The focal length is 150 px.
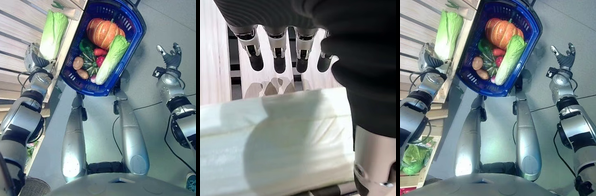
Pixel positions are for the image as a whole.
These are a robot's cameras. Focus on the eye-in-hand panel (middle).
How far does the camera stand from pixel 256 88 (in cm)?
16.2

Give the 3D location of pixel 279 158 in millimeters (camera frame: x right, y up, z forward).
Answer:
(-14, -43, 103)

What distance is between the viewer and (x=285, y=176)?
0.10m

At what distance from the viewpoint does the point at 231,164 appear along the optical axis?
10.4 centimetres

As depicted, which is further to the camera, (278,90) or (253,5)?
(278,90)

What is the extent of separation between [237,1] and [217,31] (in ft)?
0.37

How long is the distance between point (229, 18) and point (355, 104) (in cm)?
8.3

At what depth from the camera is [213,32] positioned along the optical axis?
158mm

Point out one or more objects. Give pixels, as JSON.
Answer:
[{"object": "cabbage", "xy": [255, 145]}]

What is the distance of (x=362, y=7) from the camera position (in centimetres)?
4.4

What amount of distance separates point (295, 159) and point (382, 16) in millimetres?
95

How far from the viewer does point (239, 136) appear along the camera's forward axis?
0.12 metres

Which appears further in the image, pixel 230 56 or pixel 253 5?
pixel 230 56

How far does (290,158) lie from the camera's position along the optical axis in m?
0.10

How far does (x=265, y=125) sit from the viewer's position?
11.3 centimetres

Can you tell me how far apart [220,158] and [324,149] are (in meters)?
0.08

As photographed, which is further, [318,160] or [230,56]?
[230,56]

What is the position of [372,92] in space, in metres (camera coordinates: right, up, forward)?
(0.025, 0.002, 0.051)
